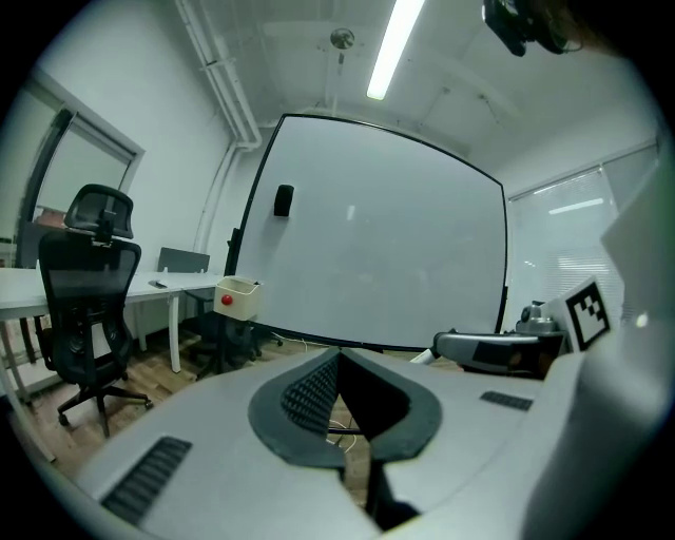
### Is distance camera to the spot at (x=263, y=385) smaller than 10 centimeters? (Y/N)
Y.

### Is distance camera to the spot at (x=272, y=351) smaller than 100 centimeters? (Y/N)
N.

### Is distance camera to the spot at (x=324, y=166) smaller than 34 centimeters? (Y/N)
N.

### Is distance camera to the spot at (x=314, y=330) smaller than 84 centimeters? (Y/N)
Y.

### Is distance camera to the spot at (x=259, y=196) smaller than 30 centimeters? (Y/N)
N.

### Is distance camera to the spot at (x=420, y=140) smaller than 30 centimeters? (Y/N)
N.

